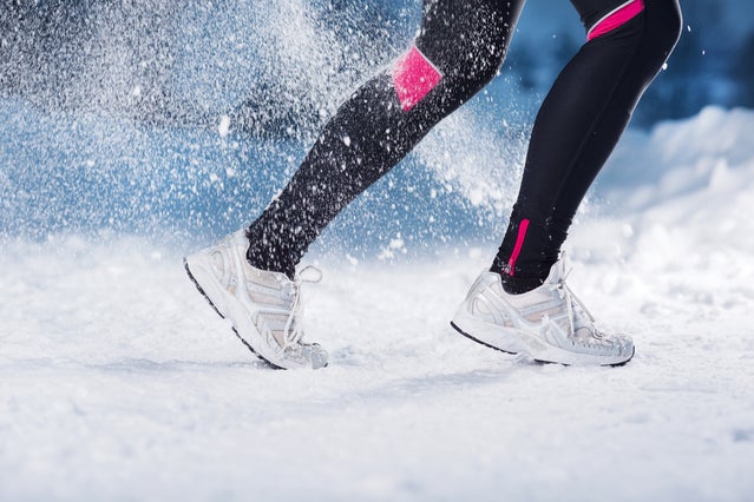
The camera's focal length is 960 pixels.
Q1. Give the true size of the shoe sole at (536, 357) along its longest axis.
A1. 0.27m

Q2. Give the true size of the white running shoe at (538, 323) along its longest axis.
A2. 0.26m

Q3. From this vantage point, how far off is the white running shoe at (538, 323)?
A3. 1.43m

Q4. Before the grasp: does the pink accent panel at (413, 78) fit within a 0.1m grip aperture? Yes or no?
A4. Yes

